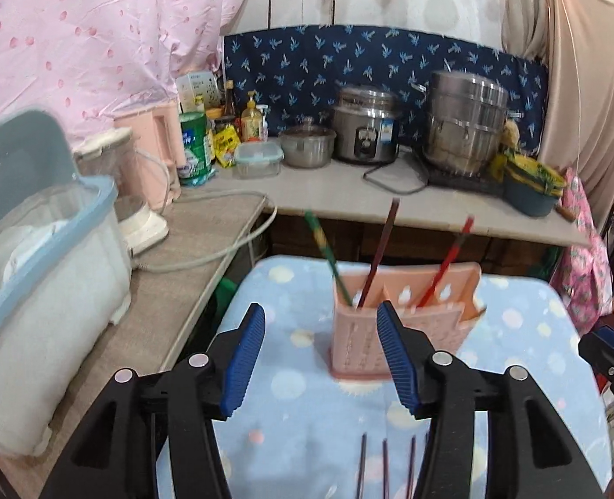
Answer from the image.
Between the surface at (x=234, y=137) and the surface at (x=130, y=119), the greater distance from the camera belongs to the surface at (x=234, y=137).
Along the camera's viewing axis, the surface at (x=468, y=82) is 54.5 cm out.
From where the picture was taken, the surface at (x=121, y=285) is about 29.8 cm away.
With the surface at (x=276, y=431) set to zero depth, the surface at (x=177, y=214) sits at 28.5 cm.
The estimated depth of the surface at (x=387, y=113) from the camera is 75.3 cm.
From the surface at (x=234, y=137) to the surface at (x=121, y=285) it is 73.0 cm.
